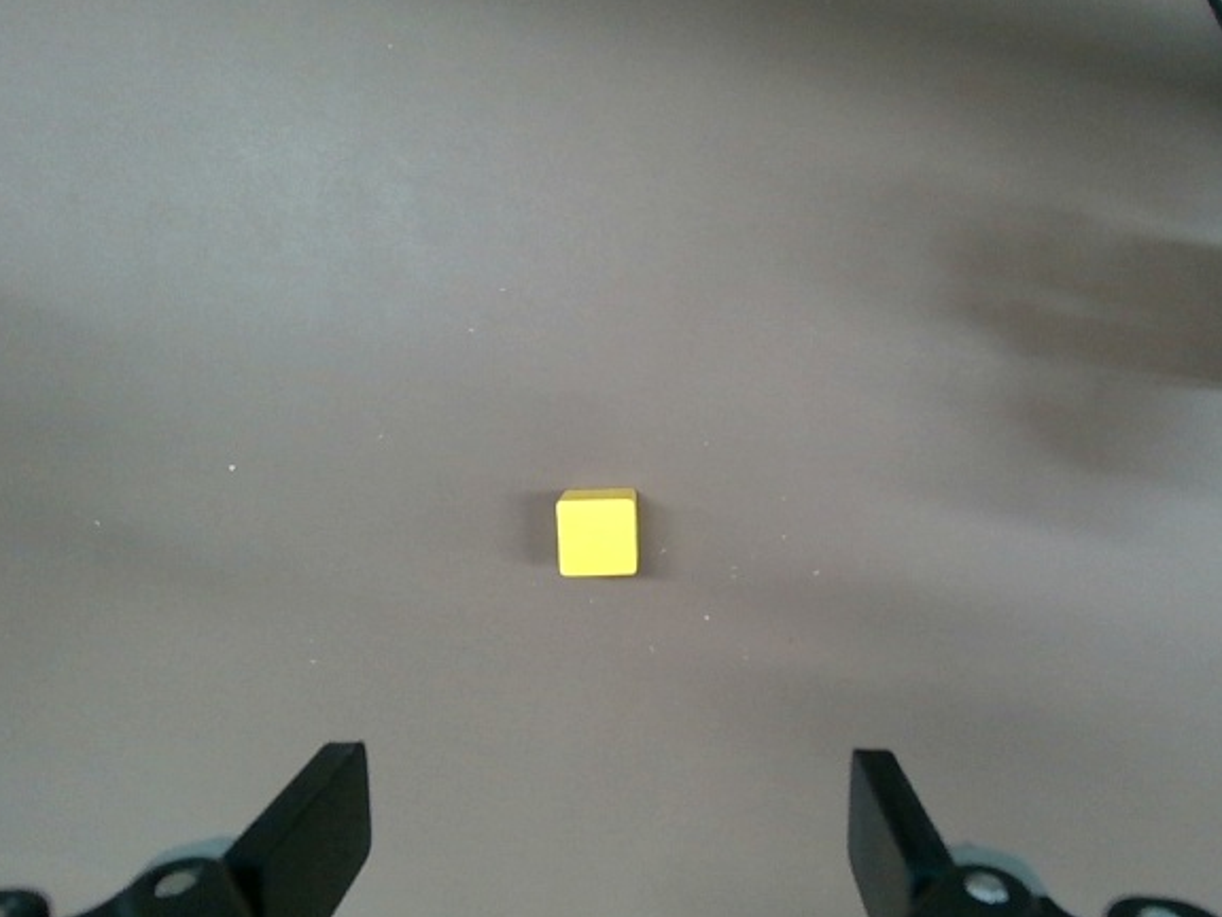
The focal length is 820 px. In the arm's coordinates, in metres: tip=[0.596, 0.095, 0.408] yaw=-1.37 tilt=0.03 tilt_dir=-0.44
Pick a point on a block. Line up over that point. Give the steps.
Block: pixel (597, 518)
Where the gripper would land: (641, 500)
Error right in the image: about -0.026 m
Error up in the image: about -0.005 m
Image right, in the arm's axes = (cos(yaw), sin(yaw)) = (cos(-1.37), sin(-1.37)) = (0.199, -0.980)
Image up, in the arm's axes = (-sin(yaw), cos(yaw)) = (0.980, 0.199)
Move = error right * image right + error up * image up = -0.026 * (0.199, -0.980) + (-0.005) * (0.980, 0.199) = (-0.010, 0.024) m
Target = tip + move = (0.596, 0.095) + (-0.010, 0.024) = (0.586, 0.119) m
Distance to move = sqrt((-0.010)^2 + 0.024^2) = 0.026 m
Lined up to begin with (within 0.02 m)? 0.026 >= 0.02, so no
